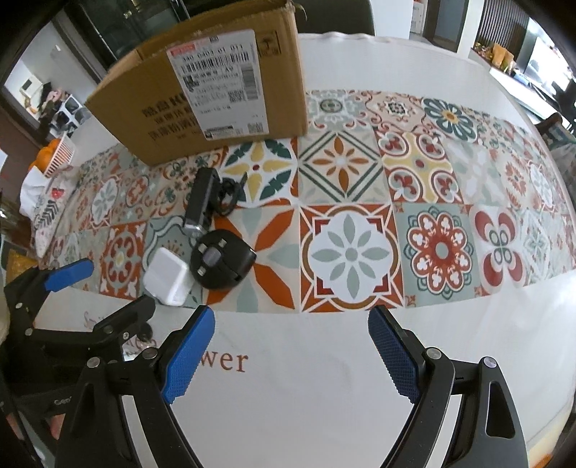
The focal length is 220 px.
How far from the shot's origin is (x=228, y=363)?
176 millimetres

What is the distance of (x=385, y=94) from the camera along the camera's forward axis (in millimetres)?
244

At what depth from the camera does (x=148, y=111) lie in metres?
0.165

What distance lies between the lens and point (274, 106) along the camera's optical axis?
18.7cm

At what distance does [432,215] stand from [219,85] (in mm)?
238

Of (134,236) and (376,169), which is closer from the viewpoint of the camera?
(376,169)

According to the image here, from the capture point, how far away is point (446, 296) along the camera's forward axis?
0.164m

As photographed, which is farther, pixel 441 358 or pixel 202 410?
pixel 202 410

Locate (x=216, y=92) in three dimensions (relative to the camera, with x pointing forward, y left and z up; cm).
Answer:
(16.2, 7.0, 14.5)

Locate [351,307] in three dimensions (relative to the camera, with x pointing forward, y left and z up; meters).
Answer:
(0.176, -0.050, -0.050)

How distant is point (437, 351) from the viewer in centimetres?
6.7

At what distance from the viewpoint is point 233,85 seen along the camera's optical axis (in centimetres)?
15.7

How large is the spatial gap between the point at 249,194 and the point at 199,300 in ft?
0.381

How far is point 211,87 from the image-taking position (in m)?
0.155

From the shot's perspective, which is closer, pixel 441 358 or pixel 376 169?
pixel 441 358

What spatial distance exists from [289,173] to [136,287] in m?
0.218

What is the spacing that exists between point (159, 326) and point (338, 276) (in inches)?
7.40

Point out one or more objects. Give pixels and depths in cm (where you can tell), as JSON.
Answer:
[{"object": "slatted basket", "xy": [58, 155]}, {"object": "white table", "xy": [324, 378], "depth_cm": 16.2}]
